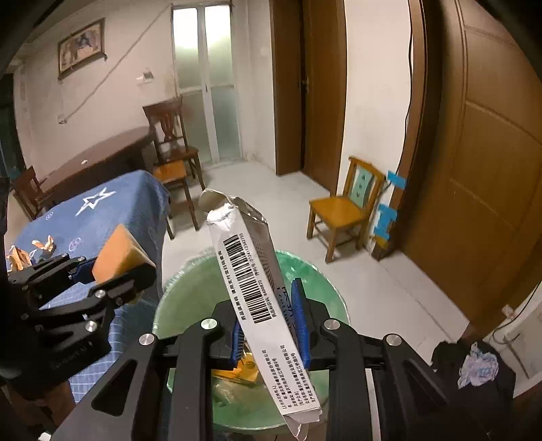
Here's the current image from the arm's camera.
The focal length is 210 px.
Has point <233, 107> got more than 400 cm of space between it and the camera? no
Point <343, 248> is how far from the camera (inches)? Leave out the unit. 51.8
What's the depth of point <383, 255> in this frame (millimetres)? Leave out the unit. 1178
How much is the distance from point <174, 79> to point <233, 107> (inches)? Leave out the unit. 31.5
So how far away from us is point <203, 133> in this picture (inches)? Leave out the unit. 86.4
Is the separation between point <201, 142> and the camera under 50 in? no
